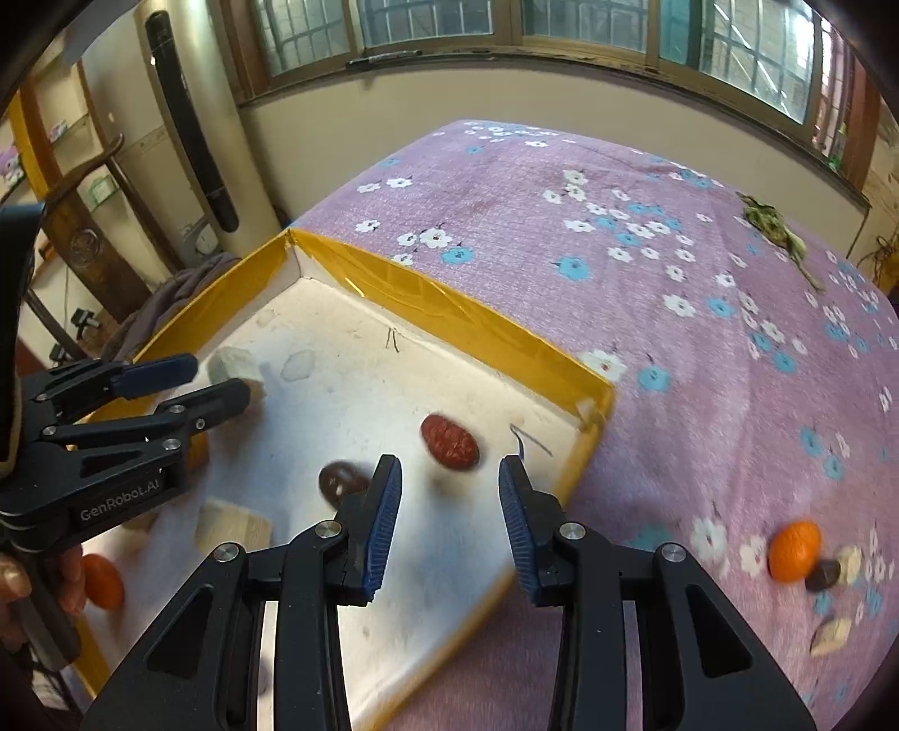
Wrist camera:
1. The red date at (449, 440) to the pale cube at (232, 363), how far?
12.1cm
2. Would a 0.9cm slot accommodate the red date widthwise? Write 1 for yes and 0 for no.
0
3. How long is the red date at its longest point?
3.2cm
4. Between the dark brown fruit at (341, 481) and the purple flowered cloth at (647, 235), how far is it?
29.9cm
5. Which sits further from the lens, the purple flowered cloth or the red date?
the purple flowered cloth
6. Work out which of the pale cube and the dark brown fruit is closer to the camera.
the dark brown fruit
